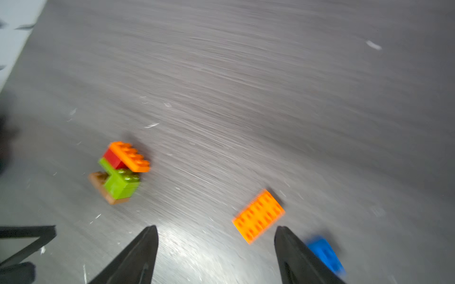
**In the photo, does the loose orange oblong brick at pixel (259, 216) appear to the left of the hand? Answer yes or no.**
no

**How much more forward travel do the fingers need to be level with the loose orange oblong brick at pixel (259, 216)? Use meters.**
~0.087 metres

